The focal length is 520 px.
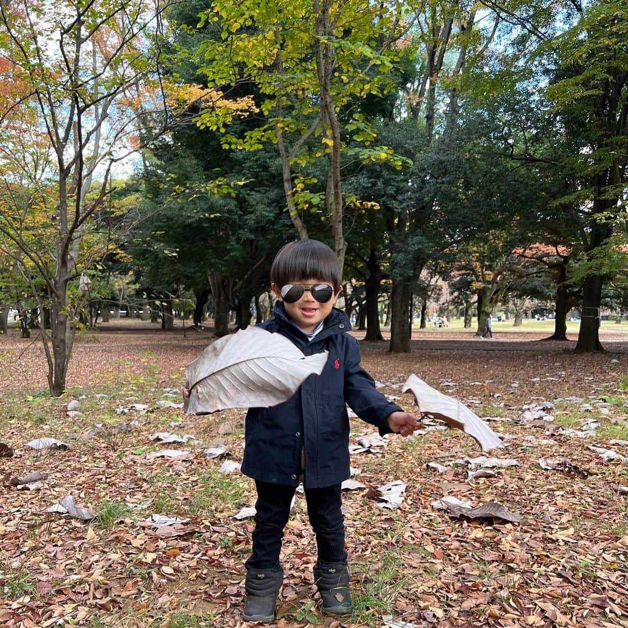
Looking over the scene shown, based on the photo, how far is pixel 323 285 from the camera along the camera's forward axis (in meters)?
2.25

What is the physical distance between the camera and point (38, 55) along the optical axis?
6184 millimetres

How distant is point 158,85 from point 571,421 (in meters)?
6.39

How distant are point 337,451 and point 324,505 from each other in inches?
10.9

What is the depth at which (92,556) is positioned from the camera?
2770mm

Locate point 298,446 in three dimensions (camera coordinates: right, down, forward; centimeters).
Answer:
(-7, 55, 219)

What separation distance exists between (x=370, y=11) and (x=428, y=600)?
654cm

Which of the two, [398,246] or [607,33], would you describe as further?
[398,246]

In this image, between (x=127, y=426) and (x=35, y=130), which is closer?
(x=127, y=426)

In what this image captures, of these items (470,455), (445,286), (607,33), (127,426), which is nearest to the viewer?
(470,455)

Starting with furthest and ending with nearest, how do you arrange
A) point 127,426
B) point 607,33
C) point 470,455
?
point 607,33, point 127,426, point 470,455

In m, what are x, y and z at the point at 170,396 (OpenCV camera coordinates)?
(-2.26, 1.29, 8.25)

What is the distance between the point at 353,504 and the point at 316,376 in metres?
1.65

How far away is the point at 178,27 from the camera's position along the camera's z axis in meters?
7.03

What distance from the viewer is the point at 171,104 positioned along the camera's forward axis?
8453 mm

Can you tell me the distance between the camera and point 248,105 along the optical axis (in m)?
10.5

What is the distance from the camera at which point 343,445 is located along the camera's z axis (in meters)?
2.27

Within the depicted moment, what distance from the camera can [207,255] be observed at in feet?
52.4

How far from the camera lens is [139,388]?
362 inches

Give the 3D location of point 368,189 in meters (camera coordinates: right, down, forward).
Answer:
(1.52, -3.46, 14.61)

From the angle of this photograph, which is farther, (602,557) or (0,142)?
(0,142)

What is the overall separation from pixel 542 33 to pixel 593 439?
1151cm

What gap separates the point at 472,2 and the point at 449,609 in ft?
44.7
